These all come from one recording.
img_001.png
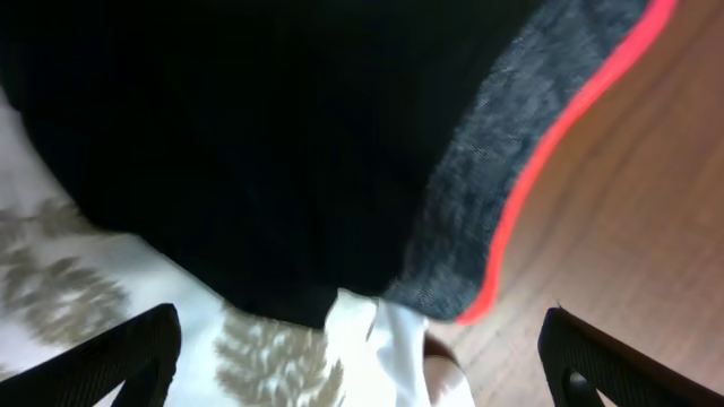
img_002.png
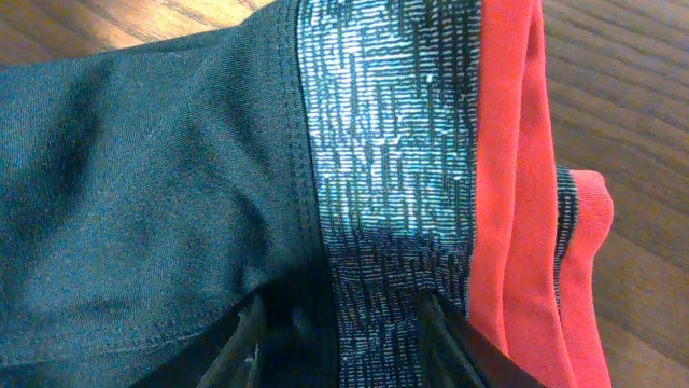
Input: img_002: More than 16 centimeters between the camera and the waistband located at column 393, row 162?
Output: No.
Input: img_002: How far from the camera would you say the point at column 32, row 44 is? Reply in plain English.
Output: 12.7 centimeters.
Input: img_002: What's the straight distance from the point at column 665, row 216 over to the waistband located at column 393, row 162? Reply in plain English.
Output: That's roughly 9.0 centimeters.
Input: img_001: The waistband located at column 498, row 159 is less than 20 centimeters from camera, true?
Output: Yes.
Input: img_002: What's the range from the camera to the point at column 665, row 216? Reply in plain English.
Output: That's 10.8 centimeters.
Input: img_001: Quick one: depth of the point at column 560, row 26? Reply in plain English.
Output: About 13.2 centimeters from the camera.
